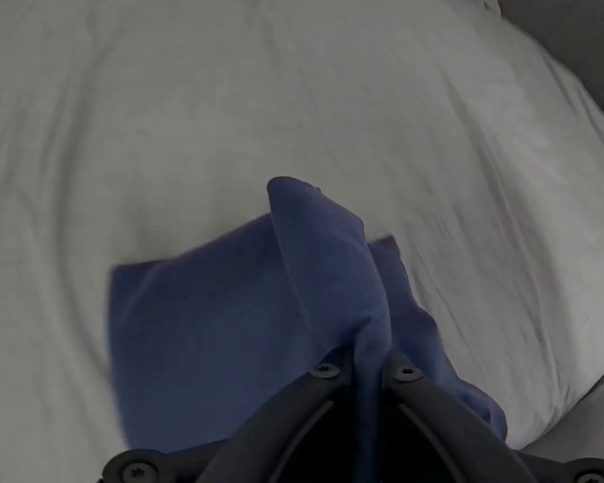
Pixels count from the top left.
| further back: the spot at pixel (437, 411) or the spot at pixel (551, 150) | The spot at pixel (551, 150) |
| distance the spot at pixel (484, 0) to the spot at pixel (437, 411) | 131 cm |
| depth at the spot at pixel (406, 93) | 36 cm |
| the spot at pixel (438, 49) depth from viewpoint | 44 cm |
